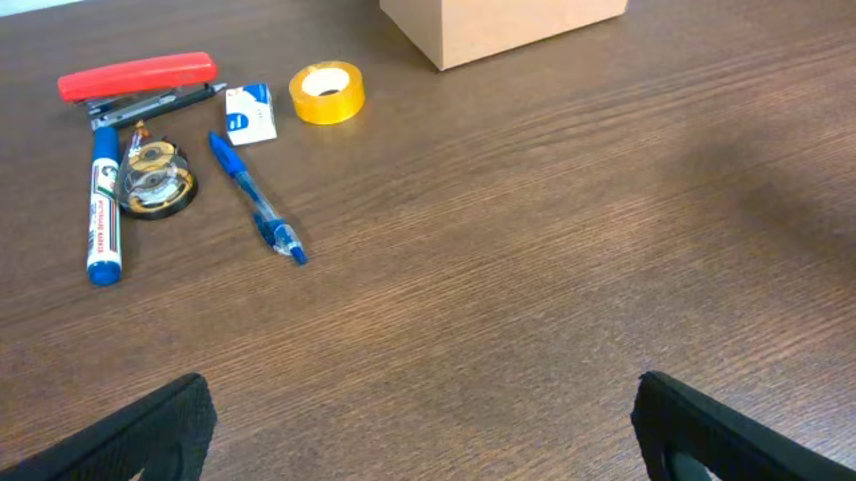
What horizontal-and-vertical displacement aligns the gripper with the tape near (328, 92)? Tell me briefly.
7.4 cm left and 3.0 cm up should do it.

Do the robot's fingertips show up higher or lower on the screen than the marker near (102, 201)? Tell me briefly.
In the image, the robot's fingertips appear lower than the marker near (102, 201).

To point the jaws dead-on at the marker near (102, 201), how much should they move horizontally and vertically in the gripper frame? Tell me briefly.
The gripper should go 20.0 cm left and 2.2 cm down.

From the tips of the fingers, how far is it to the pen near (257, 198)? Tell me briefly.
The gap is 21.5 cm.

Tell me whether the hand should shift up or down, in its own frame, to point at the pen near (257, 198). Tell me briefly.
Shift down.

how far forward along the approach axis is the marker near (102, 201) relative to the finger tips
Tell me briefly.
17.7 cm or so.

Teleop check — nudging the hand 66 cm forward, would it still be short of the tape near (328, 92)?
no

